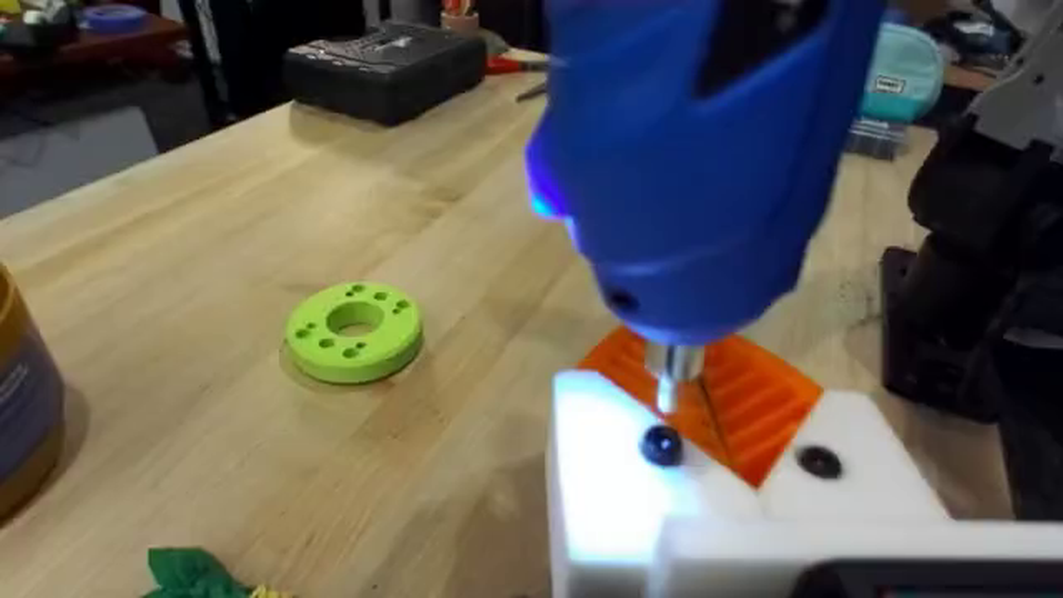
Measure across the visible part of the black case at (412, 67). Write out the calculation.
True size ≈ 26.6 cm
Endpoints: (294, 99), (485, 48)
Size in the image = √((485 - 294)² + (99 - 48)²) = 198 px
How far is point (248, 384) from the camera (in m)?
0.382
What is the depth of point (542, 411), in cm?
37.8
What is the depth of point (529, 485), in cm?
33.4
